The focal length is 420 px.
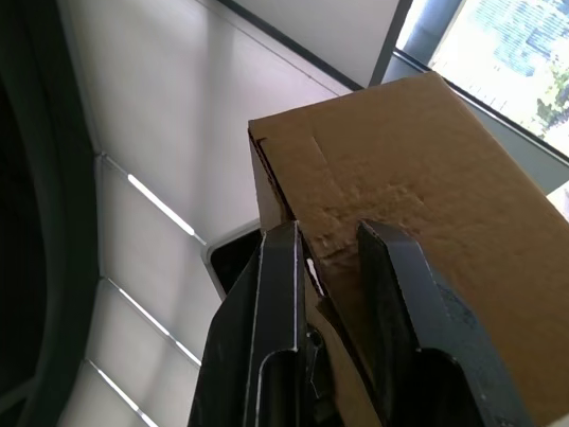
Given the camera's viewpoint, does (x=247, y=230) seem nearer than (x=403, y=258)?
No

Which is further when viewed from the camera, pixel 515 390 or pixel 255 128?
pixel 255 128

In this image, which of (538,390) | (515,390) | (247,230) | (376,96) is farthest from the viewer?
(247,230)

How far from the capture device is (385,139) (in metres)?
0.12

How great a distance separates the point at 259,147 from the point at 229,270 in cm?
11.2

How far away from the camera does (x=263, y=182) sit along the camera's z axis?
0.13m

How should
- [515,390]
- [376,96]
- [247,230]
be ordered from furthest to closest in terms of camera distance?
[247,230] > [376,96] > [515,390]

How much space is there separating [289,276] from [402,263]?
21mm

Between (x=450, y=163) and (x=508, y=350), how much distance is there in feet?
0.18

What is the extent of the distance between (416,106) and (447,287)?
78 millimetres

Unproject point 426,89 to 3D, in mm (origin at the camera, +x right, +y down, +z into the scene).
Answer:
(48, -42, 135)

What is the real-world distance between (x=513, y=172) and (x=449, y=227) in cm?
2.9

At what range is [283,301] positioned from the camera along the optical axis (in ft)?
0.23

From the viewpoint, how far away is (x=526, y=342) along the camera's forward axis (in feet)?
0.31

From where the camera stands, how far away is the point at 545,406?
0.284ft

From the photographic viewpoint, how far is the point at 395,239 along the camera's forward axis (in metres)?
0.08

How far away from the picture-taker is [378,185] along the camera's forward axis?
0.382ft

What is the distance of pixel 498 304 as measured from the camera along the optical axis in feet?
0.32

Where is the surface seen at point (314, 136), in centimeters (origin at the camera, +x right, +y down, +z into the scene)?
(0.9, -2.3, 12.2)

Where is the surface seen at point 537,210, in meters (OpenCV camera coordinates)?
(0.071, -0.001, 0.111)

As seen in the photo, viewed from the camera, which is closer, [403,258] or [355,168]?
[403,258]

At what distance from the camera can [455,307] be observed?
2.65 inches

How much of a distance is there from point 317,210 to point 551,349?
0.07m
